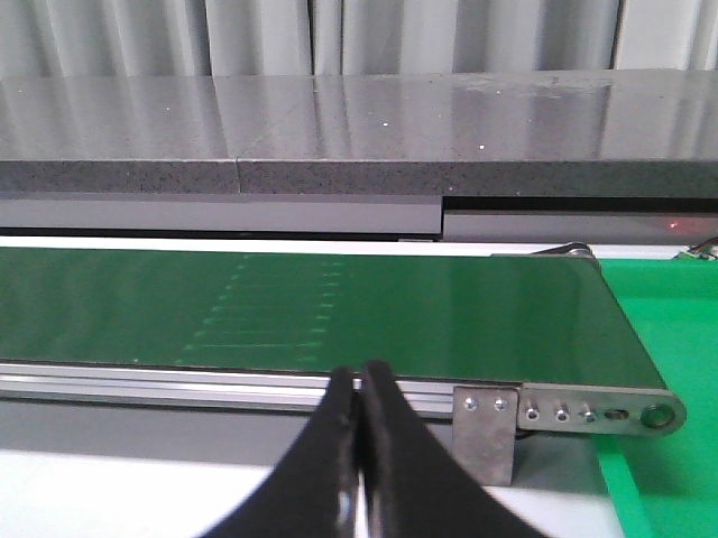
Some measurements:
The z-distance from the camera to point <160, 265> is 16.9 inches.
In the real scene, point <508, 205> and the metal bracket at <487, 430> are separated by 13.4 inches, point to point.
The distance of the green conveyor belt at <337, 304> from point <143, 228> is about 14.7 inches.
Point <500, 258> lies at a distance from point <67, 382> of about 11.8 inches.
From the viewpoint of this photo, the green conveyor belt at <337, 304> is 14.4 inches away.
In this photo, of the metal bracket at <487, 430> and point <508, 205>, the one closer to the camera is the metal bracket at <487, 430>.
The estimated depth of point <651, 349> from the camera is 16.4 inches.
Point <67, 382> lies at roughly 12.7 inches from the camera.
